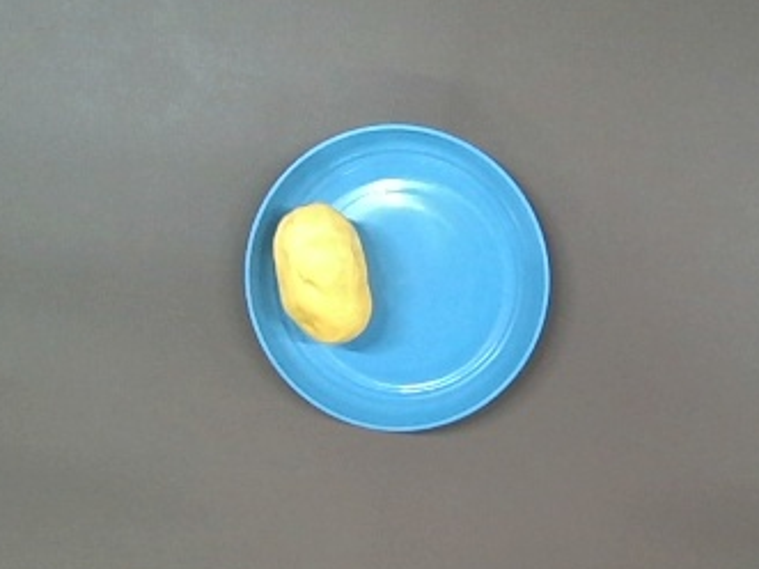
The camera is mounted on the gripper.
Which one could be packed into the other's tight-fitting case, the light-blue plate at (x=443, y=219) or the yellow potato at (x=322, y=274)?
1: the light-blue plate 2: the yellow potato
2
If the left arm grips the yellow potato at (x=322, y=274) across its width and the right arm grips the light-blue plate at (x=443, y=219) the same way, which arm's gripper is open narrower, left arm or right arm?
1: right arm 2: left arm
2
